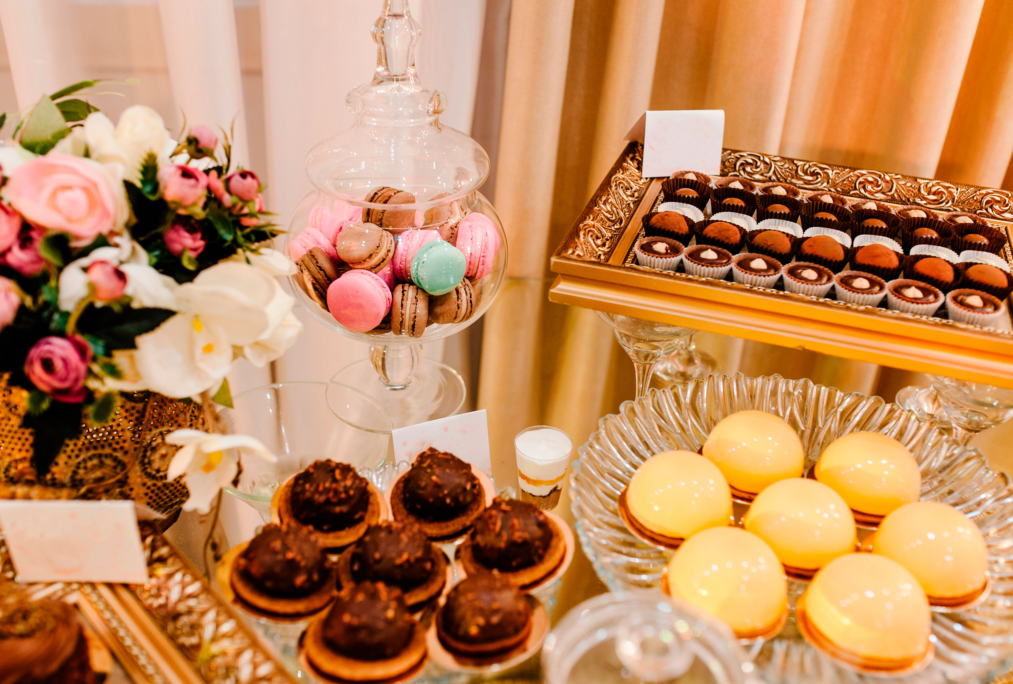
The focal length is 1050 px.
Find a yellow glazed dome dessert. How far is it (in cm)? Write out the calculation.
Pixel: (867, 613)
Opposite edges: (809, 588), (928, 639)
Size in pixels = sqrt((928 - 809)^2 + (639 - 588)^2) = 129 px
Real size ≈ 6.6 cm
Distance from the camera = focal length * real size / size in pixels = 1050 * 6.6 / 129 = 53.7 cm
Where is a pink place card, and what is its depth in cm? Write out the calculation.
Pixel: (448, 439)
Opposite edges: (394, 439), (488, 439)
Size in pixels = 488 - 394 = 94 px
Real size ≈ 6.4 cm
Distance from the camera = focal length * real size / size in pixels = 1050 * 6.4 / 94 = 71.5 cm
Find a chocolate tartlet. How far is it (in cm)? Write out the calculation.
Pixel: (514, 543)
Opposite edges: (465, 539), (565, 547)
Size in pixels = sqrt((565 - 465)^2 + (547 - 539)^2) = 100 px
Real size ≈ 5.5 cm
Distance from the camera = focal length * real size / size in pixels = 1050 * 5.5 / 100 = 57.8 cm
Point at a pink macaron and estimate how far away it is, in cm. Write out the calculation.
Pixel: (477, 244)
Opposite edges: (475, 212), (480, 278)
Size in pixels = sqrt((480 - 475)^2 + (278 - 212)^2) = 66 px
Real size ≈ 4.9 cm
Distance from the camera = focal length * real size / size in pixels = 1050 * 4.9 / 66 = 78.0 cm
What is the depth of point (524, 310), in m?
1.011
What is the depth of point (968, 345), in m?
0.618
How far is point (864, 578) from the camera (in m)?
0.543
